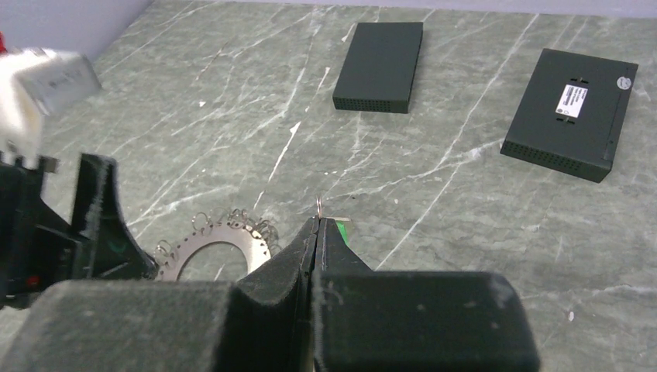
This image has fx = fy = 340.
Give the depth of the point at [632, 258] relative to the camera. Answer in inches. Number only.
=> 11.8
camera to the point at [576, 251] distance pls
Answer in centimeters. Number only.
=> 31.3
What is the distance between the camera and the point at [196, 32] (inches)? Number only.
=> 25.5
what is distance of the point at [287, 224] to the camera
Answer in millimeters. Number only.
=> 388
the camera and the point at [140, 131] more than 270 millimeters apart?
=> Yep
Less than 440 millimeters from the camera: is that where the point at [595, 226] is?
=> Yep
